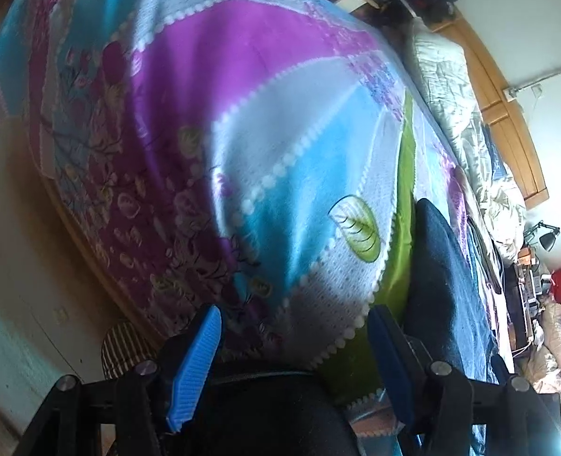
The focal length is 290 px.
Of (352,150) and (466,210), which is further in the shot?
(466,210)

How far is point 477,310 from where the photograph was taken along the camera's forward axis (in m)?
0.303

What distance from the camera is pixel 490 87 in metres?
1.291

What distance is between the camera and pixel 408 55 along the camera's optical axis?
3.439ft

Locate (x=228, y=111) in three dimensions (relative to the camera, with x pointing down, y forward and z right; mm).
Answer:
(-59, 138, -27)

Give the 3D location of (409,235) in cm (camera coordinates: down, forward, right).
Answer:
(0.5, 23.0, 11.0)

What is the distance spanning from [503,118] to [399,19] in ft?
3.089

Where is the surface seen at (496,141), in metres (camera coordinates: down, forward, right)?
(-0.582, 1.418, 1.376)

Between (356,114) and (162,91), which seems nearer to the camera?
(162,91)

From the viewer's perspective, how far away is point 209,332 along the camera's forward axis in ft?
0.326

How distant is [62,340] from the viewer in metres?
0.393

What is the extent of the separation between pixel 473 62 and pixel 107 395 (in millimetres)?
2032

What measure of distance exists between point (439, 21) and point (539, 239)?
5.365 ft

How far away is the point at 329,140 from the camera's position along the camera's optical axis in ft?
0.593

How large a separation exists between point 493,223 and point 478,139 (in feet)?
1.424

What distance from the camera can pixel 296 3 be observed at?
287mm

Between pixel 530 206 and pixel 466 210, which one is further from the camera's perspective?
pixel 530 206

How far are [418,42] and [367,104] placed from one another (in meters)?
1.119

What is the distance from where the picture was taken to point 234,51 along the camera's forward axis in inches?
5.73

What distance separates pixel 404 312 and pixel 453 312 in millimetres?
42

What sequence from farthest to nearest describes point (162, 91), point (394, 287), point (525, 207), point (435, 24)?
point (525, 207), point (435, 24), point (394, 287), point (162, 91)

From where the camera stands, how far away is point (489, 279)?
0.580 m

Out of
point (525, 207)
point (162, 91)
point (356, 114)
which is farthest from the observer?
point (525, 207)
